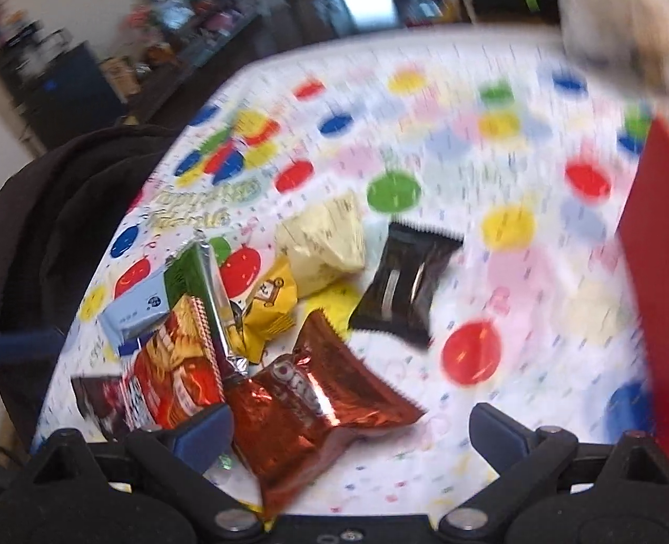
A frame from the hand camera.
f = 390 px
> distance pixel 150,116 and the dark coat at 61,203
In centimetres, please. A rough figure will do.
224 cm
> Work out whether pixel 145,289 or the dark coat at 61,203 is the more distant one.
the dark coat at 61,203
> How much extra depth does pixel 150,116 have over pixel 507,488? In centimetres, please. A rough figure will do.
222 cm
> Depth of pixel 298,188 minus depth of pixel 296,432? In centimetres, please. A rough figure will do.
18 cm
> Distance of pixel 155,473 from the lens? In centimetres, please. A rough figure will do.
6 cm
